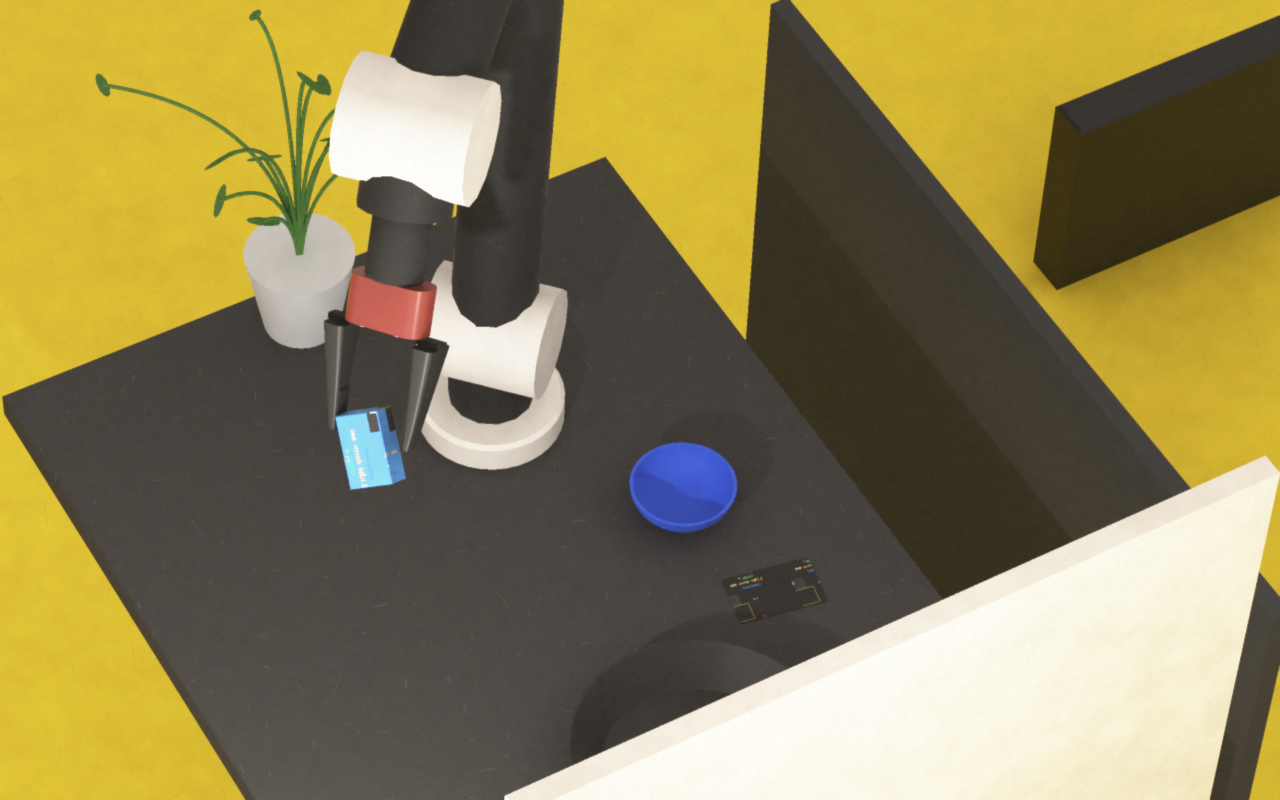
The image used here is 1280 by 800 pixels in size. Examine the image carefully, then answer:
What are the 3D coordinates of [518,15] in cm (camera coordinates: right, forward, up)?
(-10.6, 404.6, 33.4)

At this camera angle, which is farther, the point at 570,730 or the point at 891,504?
the point at 891,504

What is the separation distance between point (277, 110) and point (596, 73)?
396 millimetres

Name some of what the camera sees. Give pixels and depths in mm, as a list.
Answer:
- box (370, 447): 3926 mm

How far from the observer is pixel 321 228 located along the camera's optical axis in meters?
4.440

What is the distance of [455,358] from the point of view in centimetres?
429.1

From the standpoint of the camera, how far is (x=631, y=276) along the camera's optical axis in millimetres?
4540

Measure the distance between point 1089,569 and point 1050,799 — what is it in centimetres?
30.7

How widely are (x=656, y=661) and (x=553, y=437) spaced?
0.962ft

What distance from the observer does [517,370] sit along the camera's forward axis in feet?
14.038

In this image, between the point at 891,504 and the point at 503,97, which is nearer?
the point at 503,97

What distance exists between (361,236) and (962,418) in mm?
1189

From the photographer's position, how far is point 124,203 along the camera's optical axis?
5.582 m

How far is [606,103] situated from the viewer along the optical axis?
5713mm

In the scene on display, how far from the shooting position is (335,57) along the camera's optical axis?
5749mm

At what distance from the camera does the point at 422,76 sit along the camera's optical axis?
3.825 m

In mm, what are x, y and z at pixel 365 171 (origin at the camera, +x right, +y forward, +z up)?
(-226, 3837, 188)

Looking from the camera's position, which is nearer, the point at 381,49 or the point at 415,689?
the point at 415,689
